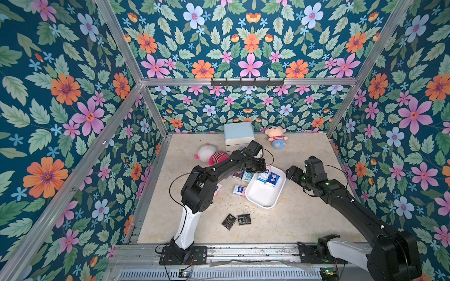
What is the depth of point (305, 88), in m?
1.003
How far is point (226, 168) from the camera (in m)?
0.614
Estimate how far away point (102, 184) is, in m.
0.722
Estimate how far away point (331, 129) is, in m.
1.209
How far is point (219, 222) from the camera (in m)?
0.846
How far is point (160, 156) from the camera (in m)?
1.148
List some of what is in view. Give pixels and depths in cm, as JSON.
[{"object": "black hook rail", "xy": [226, 83], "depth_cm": 93.9}, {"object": "black packet", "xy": [243, 219], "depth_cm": 83.3}, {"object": "black packet", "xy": [230, 219], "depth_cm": 83.0}]
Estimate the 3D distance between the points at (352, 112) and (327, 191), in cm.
69.1
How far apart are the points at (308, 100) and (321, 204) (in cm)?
61.6
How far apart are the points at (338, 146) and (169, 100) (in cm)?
114.3
